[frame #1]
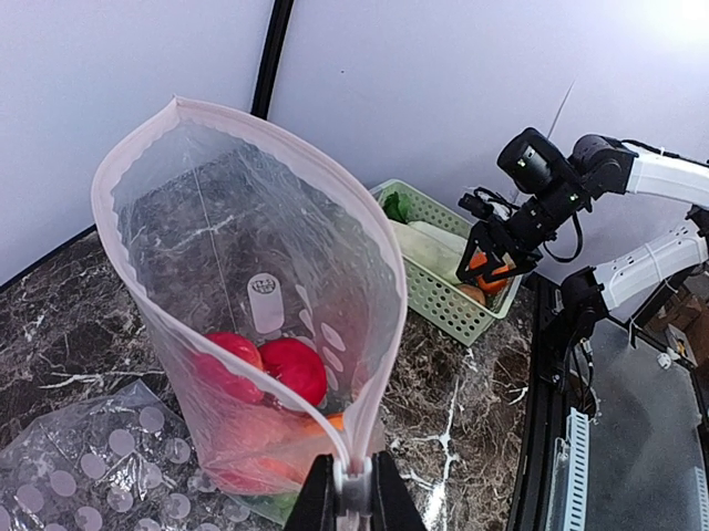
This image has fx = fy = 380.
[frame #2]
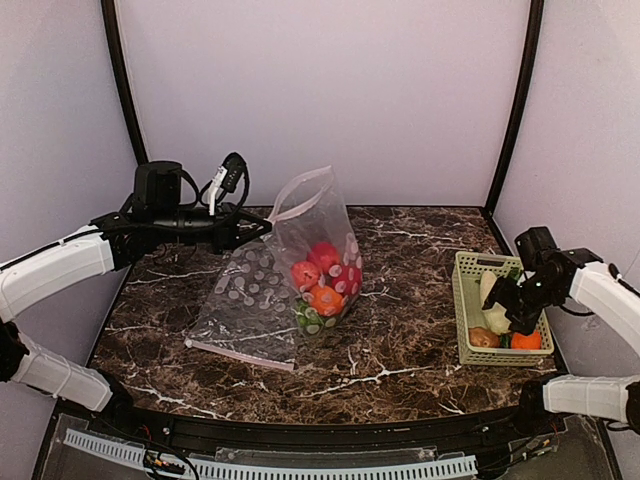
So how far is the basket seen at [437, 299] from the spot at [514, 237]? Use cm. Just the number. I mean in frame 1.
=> 14.2
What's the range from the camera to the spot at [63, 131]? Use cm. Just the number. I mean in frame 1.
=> 40.2
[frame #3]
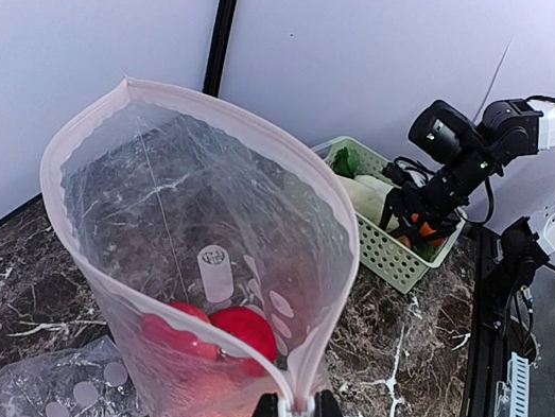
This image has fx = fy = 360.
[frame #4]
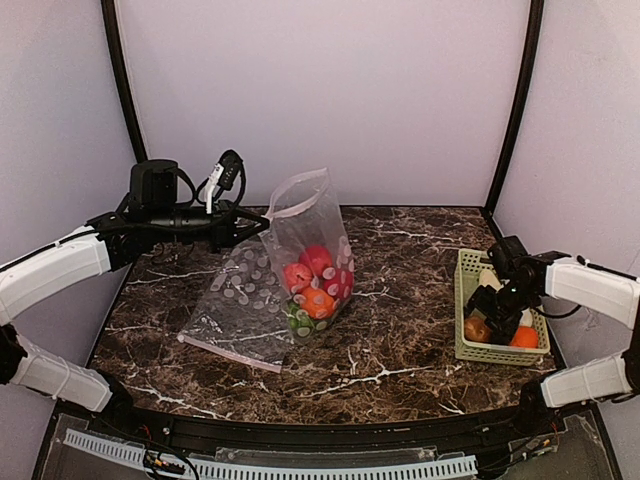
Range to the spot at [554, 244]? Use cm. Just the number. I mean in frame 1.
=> 73.2
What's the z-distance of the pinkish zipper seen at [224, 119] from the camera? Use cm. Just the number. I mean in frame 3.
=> 16.5
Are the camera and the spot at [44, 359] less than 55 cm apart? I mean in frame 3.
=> yep
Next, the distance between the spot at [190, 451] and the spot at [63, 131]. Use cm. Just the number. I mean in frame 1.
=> 44.7
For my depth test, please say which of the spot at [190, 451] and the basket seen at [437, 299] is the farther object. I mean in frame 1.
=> basket seen at [437, 299]
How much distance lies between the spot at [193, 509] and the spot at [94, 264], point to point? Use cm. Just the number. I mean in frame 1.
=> 36.4
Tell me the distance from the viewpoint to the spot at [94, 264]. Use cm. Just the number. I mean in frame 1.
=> 46.4
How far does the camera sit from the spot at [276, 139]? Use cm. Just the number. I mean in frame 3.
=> 15.3
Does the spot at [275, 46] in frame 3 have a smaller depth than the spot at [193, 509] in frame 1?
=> nope
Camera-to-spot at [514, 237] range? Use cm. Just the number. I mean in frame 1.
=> 47.5
